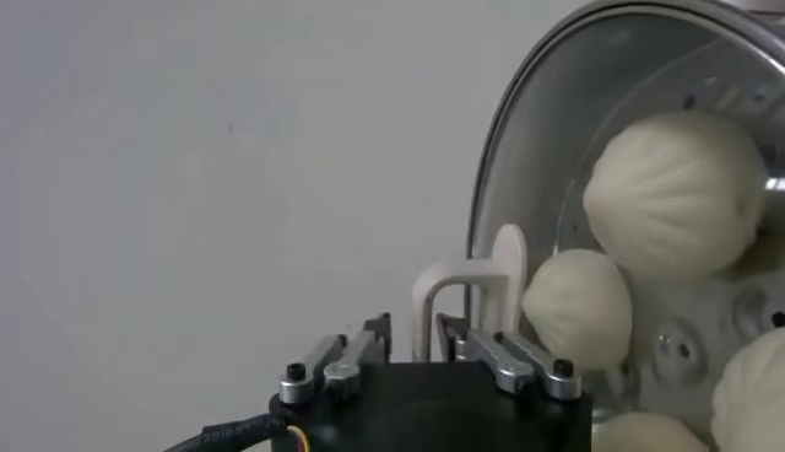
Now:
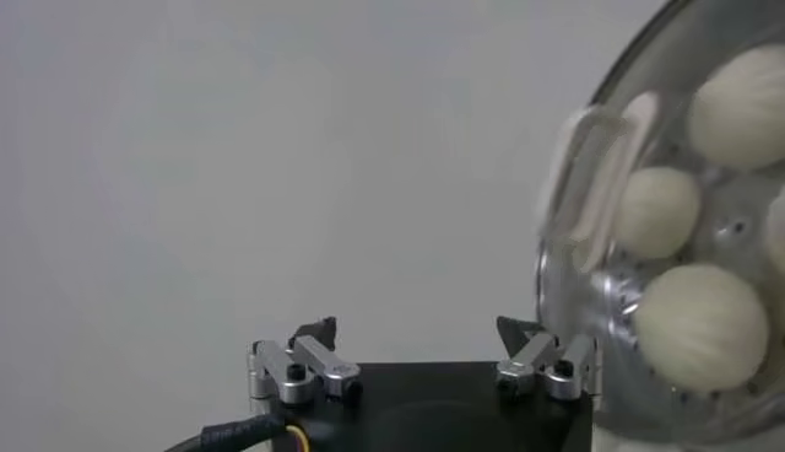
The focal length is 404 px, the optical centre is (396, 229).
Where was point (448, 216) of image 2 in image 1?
[375, 290]
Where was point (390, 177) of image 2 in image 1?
[298, 263]
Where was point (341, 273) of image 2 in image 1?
[271, 381]
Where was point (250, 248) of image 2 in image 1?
[160, 379]
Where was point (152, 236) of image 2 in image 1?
[41, 393]
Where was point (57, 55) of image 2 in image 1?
out of view
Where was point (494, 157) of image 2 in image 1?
[411, 212]
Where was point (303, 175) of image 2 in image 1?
[197, 284]
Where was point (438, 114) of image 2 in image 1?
[334, 179]
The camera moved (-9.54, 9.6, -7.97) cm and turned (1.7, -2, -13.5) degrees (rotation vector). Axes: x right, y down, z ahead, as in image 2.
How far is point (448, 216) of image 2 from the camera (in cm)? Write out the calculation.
Same point in image 1: (375, 290)
Lens distortion: small
Corrected for the turn = (375, 290) rotated by (-1.7, 2, 13.5) degrees = (374, 297)
Parallax in y = 297 − 216 = 81 px
Pixels from centre = 297 − 229 = 68 px
Depth = (focal length × move down − pixels from centre × move ahead) ÷ parallax = (404 × 9.6 − 68 × (-7.97)) ÷ 81 = (3878.4 − (-541.96)) ÷ 81 = 4420.36 ÷ 81 = 54.6 cm
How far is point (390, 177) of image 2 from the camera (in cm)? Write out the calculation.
Same point in image 1: (298, 263)
Lens distortion: small
Corrected for the turn = (298, 263) rotated by (-1.7, 2, 13.5) degrees = (306, 253)
Parallax in x = 306 − 390 = -84 px
Pixels from centre = 306 − 396 = -90 px
Depth = (focal length × move right − pixels from centre × move ahead) ÷ parallax = (404 × (-9.54) − (-90) × (-7.97)) ÷ (-84) = (-3854.16 − 717.3) ÷ (-84) = -4571.46 ÷ (-84) = 54.4 cm
